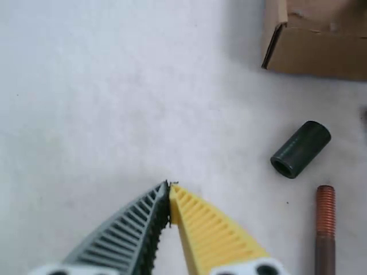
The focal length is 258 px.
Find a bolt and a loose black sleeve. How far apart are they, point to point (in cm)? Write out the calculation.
Bolt: pixel (325, 224), depth ≈ 14.2 cm
Loose black sleeve: pixel (301, 149), depth ≈ 14.9 cm
Offset in the image plane ≈ 4.2 cm
Depth offset = 14.9 - 14.2 = 0.7 cm
Straight-line distance = √(offset in the image plane² + depth offset²) = √(4.2² + 0.7²) = 4.3 cm
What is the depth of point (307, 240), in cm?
14.5
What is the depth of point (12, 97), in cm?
19.5
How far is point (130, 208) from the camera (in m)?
0.11
